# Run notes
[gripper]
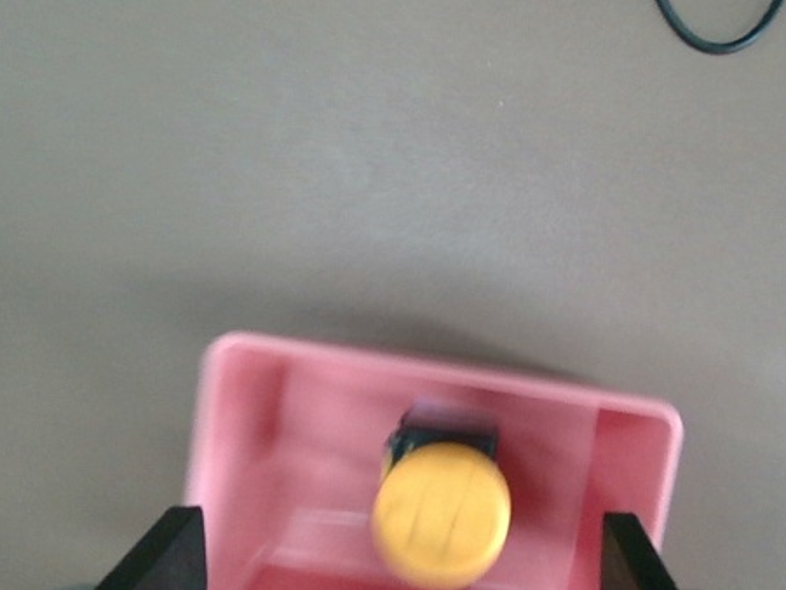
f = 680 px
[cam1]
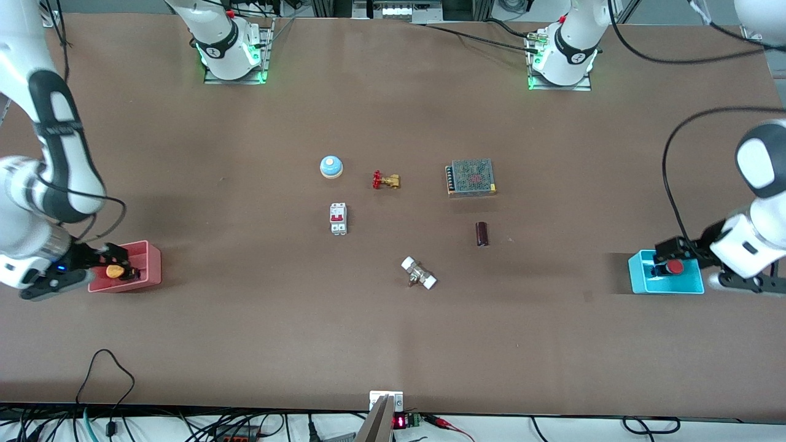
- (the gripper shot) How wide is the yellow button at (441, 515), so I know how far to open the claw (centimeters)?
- 3.9cm.
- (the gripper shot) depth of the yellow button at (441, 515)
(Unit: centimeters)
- 19.1cm.
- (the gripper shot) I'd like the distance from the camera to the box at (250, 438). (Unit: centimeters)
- 23.7cm.
